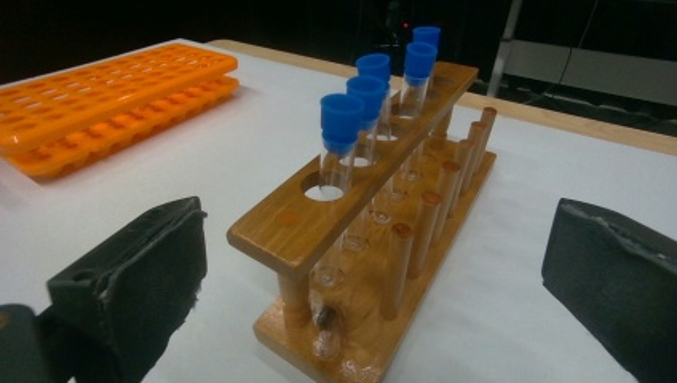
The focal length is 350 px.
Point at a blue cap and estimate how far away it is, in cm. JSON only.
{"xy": [342, 106], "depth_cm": 13.3}
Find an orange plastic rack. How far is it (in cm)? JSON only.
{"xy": [75, 114], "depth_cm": 29.8}
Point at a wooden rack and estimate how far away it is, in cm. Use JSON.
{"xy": [289, 229], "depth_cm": 13.1}
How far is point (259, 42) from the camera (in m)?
1.635
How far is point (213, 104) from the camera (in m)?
0.422
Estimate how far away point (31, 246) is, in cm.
24.0
